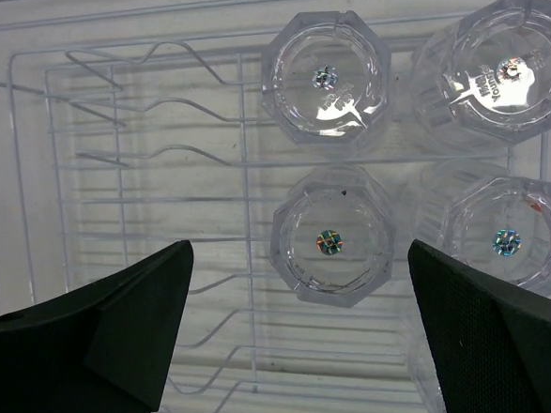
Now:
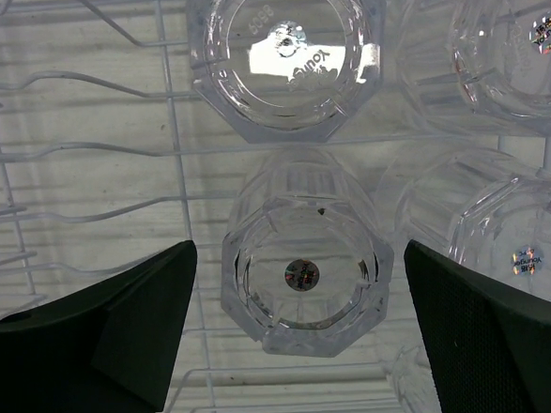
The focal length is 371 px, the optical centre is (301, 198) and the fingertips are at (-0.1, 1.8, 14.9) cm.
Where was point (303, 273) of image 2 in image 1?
[330, 241]
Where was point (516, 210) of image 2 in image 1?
[496, 200]
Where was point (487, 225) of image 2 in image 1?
[472, 211]
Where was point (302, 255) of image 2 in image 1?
[330, 227]
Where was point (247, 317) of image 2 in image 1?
[287, 272]
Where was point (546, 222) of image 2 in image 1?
[522, 212]
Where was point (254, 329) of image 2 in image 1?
[292, 281]
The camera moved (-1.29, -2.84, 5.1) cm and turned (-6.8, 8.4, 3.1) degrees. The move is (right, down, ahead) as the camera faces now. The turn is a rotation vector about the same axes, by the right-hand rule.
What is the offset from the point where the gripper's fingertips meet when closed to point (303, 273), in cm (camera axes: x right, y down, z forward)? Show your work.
Same point in image 1: (330, 241)
Lens distortion: small
With the camera's turn undone = (330, 241) rotated by (6.8, -8.4, -3.1) degrees = (277, 197)
Shift in y = 197 - 273 = -76 px
Pixels from centre = 197 - 198 = -1 px
Depth = (focal length × move down - pixels from centre × move ahead) / shift = (371 × (-2.84) - (-1) × 5.1) / (-76) = (-1053.64 - (-5.1)) / (-76) = -1048.54 / (-76) = 13.8 cm
Right of the camera = (x - centre x) × depth / focal length = (303 - 301) × 13.8 / 371 = 0.1 cm
Down from the camera = (y - centre y) × depth / focal length = (273 - 198) × 13.8 / 371 = 2.8 cm
Offset = (right, down, depth) - fingertips = (0.1, 2.8, 13.8) - (-0.1, 1.8, 14.9) = (0.2, 1.0, -1.1) cm
If I closed now, would that point be between the fingertips? yes
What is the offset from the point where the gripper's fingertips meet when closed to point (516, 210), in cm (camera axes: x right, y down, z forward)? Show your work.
Same point in image 1: (496, 200)
Lens distortion: small
With the camera's turn undone = (496, 200) rotated by (6.8, -8.4, -3.1) degrees = (431, 148)
Shift in x = 431 - 516 = -85 px
Pixels from centre = 431 - 301 = 130 px
Depth = (focal length × move right - pixels from centre × move ahead) / shift = (371 × (-1.29) - 130 × 5.1) / (-85) = (-478.59 - 663) / (-85) = -1141.59 / (-85) = 13.4 cm
Right of the camera ≈ 7.9 cm
Down from the camera ≈ 0.5 cm
Offset = (right, down, depth) - fingertips = (7.9, 0.5, 13.4) - (-0.1, 1.8, 14.9) = (8.0, -1.3, -1.5) cm
If I closed now, would that point be between the fingertips? no
